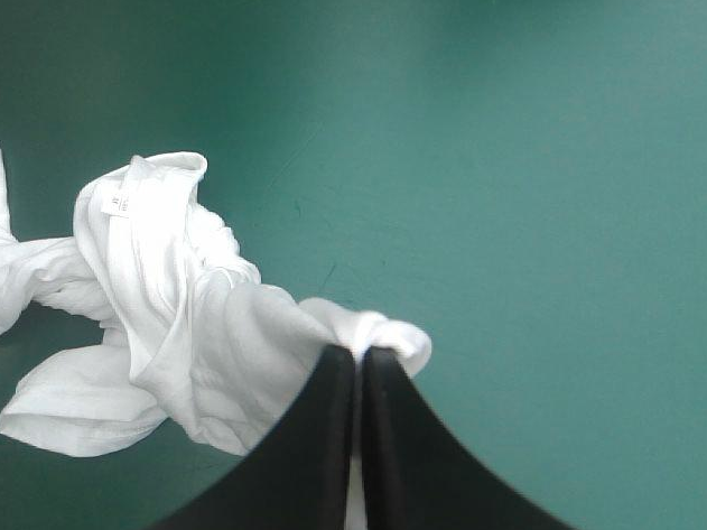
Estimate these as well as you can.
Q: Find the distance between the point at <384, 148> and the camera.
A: 16.3 inches
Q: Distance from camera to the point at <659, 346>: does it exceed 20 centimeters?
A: yes
